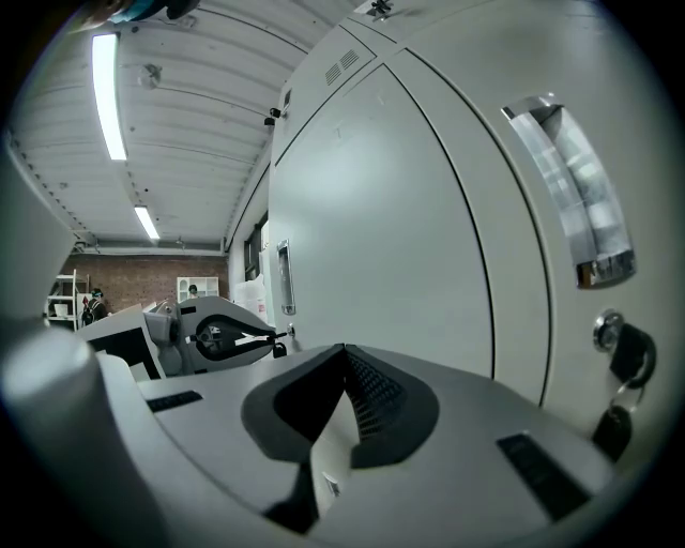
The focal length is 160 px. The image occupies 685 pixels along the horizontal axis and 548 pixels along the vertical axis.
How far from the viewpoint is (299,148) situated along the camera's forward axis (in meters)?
0.214

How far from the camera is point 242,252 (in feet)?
11.271

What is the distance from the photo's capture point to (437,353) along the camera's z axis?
0.087 m

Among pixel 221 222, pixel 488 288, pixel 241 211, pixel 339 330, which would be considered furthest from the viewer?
pixel 221 222

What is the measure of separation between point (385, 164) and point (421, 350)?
0.139m

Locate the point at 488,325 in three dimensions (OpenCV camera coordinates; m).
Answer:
(0.077, 0.031, 0.068)

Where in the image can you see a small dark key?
(280, 341)

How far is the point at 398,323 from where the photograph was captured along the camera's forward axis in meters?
0.107

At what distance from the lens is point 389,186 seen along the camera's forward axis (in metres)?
0.112

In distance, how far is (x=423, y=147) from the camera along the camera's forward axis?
9.0 cm

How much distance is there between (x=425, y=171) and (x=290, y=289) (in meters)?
0.203

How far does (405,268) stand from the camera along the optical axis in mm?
104

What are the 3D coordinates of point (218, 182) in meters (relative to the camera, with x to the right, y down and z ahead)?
(-1.882, -1.283, 1.862)

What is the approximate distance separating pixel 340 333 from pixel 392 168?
14.9cm

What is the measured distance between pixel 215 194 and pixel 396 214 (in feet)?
10.307

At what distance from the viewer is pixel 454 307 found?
82mm

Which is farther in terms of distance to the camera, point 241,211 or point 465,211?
point 241,211

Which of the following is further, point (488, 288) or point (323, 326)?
point (323, 326)
